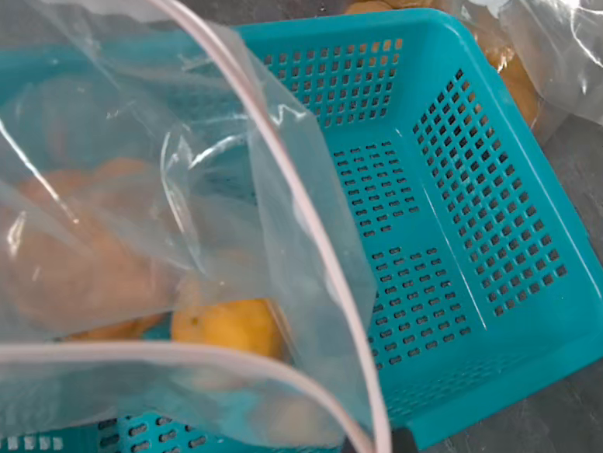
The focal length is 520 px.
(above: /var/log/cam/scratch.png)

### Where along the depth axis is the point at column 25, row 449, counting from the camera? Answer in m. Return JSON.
{"result_m": 0.295}

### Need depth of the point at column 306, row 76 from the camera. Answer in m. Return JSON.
{"result_m": 0.385}

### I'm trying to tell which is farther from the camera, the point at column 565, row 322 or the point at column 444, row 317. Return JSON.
{"result": "point at column 444, row 317"}

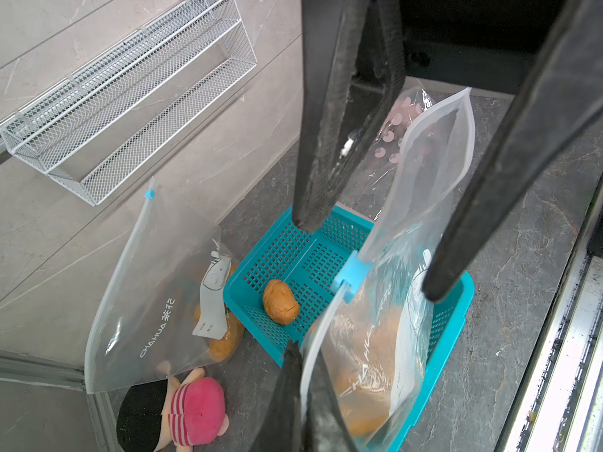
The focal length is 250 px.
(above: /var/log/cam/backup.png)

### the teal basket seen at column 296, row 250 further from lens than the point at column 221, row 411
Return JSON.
{"result": true}

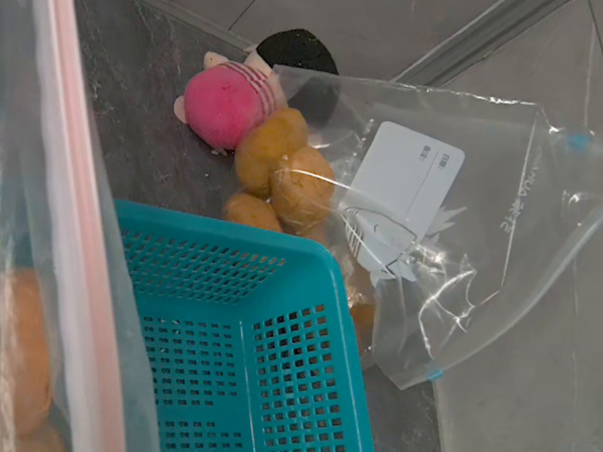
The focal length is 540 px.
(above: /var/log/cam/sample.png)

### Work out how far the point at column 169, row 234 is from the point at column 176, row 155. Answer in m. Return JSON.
{"result_m": 0.186}

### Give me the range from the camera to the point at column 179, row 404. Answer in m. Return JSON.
{"result_m": 0.466}

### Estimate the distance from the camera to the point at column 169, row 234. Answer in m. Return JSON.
{"result_m": 0.412}

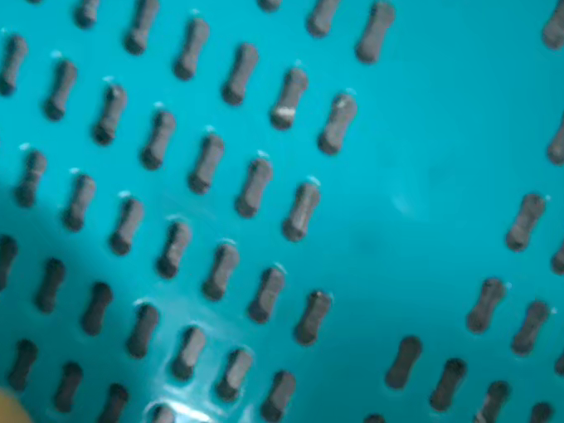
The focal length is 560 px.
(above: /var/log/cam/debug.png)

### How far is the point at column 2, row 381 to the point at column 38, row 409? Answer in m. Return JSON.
{"result_m": 0.008}

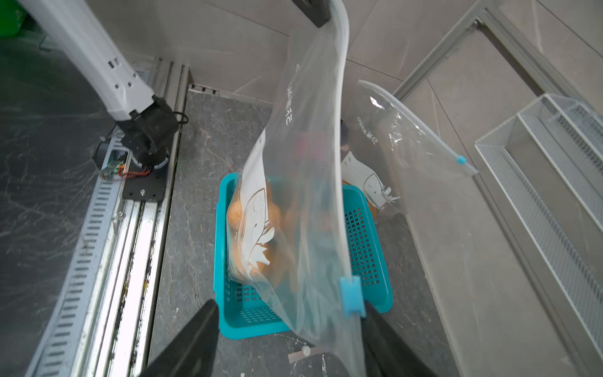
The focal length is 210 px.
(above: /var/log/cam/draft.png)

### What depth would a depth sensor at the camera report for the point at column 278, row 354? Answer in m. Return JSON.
{"result_m": 0.403}

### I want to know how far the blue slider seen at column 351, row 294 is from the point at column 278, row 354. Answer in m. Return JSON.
{"result_m": 0.412}

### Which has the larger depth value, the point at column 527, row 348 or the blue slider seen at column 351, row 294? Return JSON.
{"result": "point at column 527, row 348"}

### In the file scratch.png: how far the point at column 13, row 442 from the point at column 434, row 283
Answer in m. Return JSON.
{"result_m": 0.268}

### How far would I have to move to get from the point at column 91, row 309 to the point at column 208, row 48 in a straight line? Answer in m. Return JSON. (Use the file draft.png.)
{"result_m": 0.614}

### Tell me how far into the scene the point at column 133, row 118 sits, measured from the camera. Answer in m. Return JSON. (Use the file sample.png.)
{"result_m": 0.556}

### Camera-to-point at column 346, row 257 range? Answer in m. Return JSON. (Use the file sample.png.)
{"result_m": 0.510}

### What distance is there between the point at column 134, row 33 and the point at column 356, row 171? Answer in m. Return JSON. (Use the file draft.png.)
{"result_m": 0.656}

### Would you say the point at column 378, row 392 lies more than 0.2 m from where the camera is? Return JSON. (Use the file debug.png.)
{"result": false}

